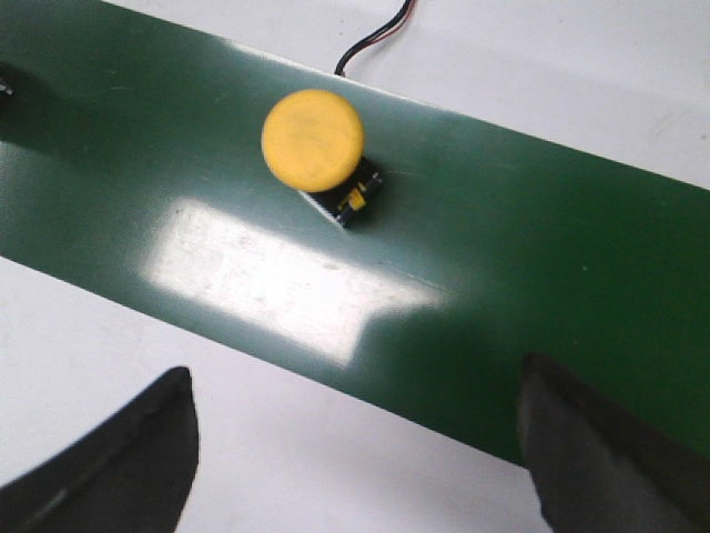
(1) Quick check: the yellow button at (314, 132) wider than 8 cm?
Solution: no
(2) From the camera's point of view, is the yellow button at (314, 132) or the green conveyor belt at (504, 244) farther away?
Solution: The green conveyor belt sits farther back.
(3) Tell me the distance between the yellow button at (314, 132) and the green conveyor belt at (504, 244).
Solution: It's about 11.4 cm.
